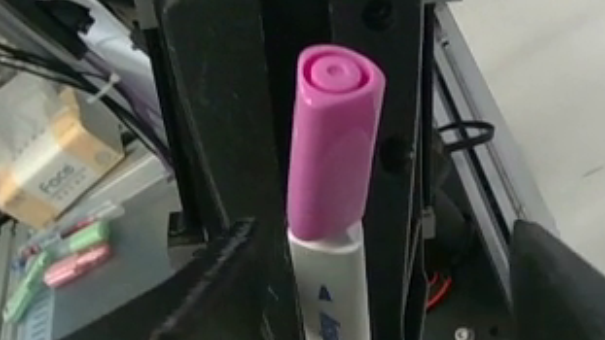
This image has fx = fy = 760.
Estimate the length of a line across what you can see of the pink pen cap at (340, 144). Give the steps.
True size ≈ 1.2 cm
Endpoints: (293, 140), (374, 147)
Size in pixels = √((374 − 293)² + (147 − 140)²) = 81 px
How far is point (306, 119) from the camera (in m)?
0.104
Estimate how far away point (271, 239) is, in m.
0.170
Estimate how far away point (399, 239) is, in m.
0.174
